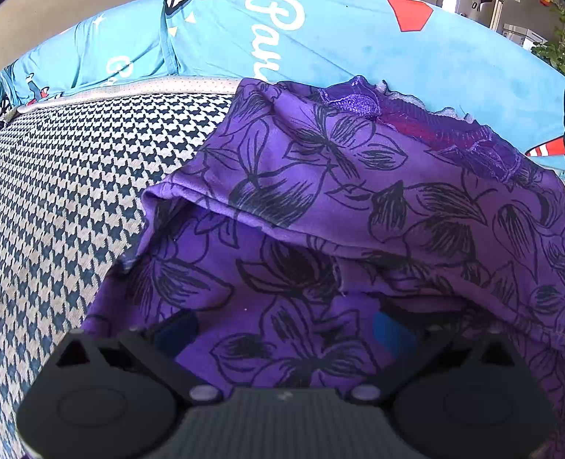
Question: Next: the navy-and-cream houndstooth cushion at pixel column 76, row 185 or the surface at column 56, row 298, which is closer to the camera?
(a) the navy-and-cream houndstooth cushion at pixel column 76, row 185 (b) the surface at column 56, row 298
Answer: (b) the surface at column 56, row 298

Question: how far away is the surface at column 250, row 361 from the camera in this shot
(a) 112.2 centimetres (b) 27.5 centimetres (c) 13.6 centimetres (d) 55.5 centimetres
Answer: (c) 13.6 centimetres

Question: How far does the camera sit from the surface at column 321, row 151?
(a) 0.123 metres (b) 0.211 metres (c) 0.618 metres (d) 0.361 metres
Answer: (b) 0.211 metres

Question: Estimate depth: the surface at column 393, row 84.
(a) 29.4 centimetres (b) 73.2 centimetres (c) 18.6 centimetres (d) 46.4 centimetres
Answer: (a) 29.4 centimetres

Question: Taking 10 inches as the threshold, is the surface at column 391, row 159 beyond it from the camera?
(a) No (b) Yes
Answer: (a) No

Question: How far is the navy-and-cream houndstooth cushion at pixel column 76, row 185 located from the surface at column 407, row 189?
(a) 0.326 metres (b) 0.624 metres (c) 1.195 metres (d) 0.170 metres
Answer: (a) 0.326 metres

